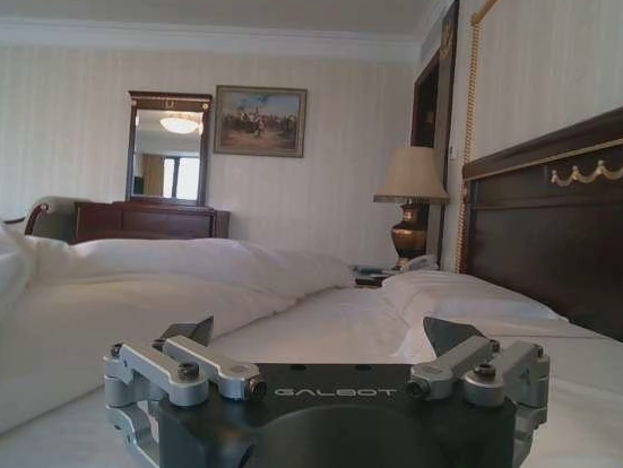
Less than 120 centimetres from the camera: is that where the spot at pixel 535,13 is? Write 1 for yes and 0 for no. 0
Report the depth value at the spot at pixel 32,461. Around 51 centimetres
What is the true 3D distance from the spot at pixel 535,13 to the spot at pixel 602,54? Around 53 centimetres
